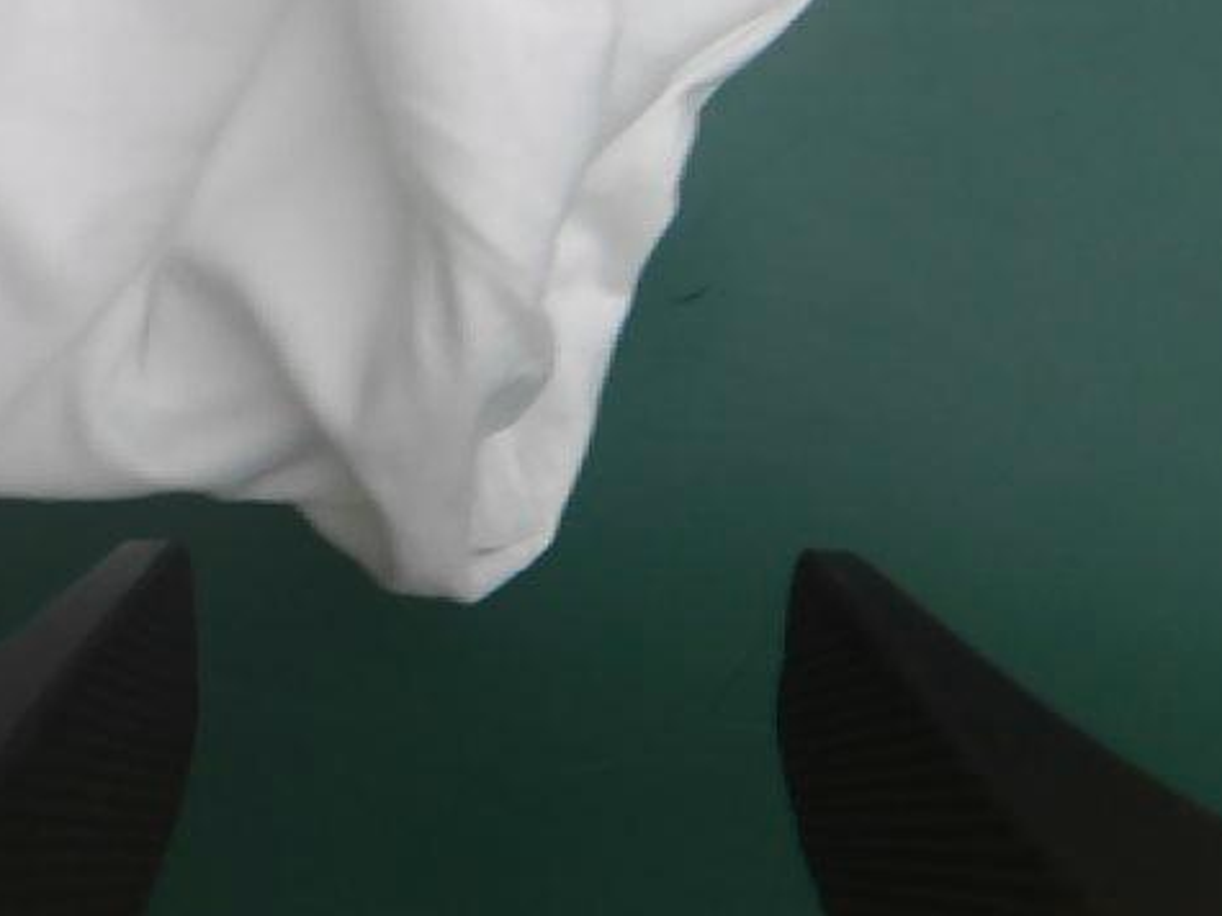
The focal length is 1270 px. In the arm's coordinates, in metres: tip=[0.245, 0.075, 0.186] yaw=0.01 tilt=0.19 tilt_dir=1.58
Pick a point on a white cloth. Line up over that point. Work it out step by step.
White cloth: pixel (155, 117)
Spot straight below the gripper: (482, 372)
Error right in the image ≈ -0.057 m
Error up in the image ≈ 0.045 m
Image right, in the arm's axes = (cos(yaw), sin(yaw)) = (cos(0.01), sin(0.01)) = (1.000, 0.010)
Image up, in the arm's axes = (-sin(yaw), cos(yaw)) = (-0.010, 1.000)
Move = error right · image right + error up · image up = -0.057 · (1.000, 0.010) + 0.045 · (-0.010, 1.000) = (-0.057, 0.044) m
Goal = tip + move = (0.245, 0.075) + (-0.057, 0.044) = (0.188, 0.119) m
Distance to move = √((-0.057)² + 0.044²) = 0.072 m
Lined up before the move (within 0.02 m)? 0.072 ≥ 0.02, so no
